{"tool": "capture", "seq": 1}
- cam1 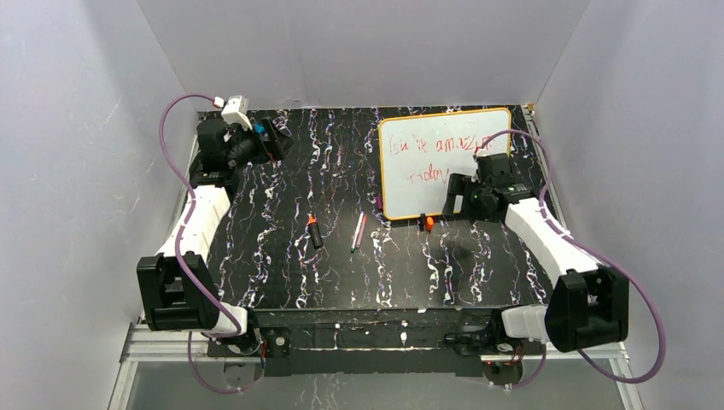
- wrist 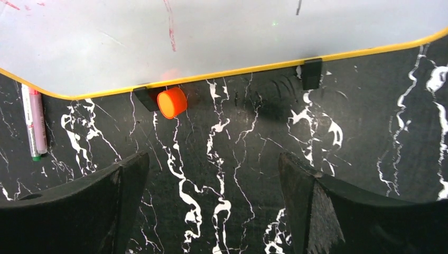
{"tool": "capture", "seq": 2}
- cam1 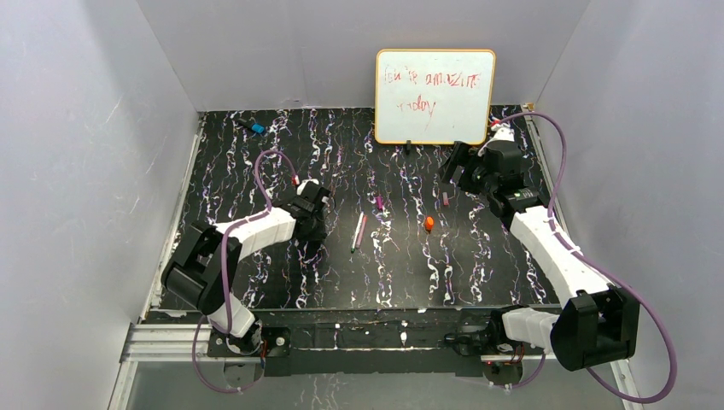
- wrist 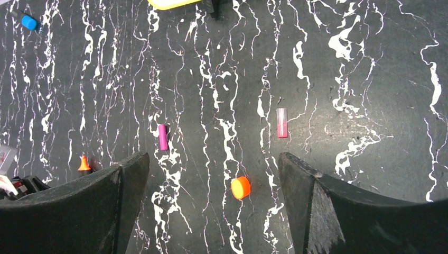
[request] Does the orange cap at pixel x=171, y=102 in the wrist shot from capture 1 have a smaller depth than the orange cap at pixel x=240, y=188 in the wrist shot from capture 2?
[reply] Yes
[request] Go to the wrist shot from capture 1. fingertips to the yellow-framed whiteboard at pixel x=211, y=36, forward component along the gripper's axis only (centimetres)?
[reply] 6.2
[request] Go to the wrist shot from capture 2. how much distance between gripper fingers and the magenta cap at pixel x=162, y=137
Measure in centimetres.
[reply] 24.5
